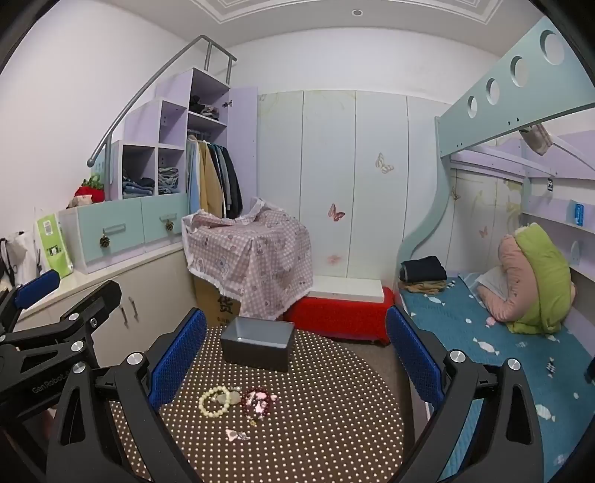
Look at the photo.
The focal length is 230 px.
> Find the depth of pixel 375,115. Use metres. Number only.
1.438
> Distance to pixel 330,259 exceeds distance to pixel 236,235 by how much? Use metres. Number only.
0.668
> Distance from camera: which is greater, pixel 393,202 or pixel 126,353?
pixel 393,202
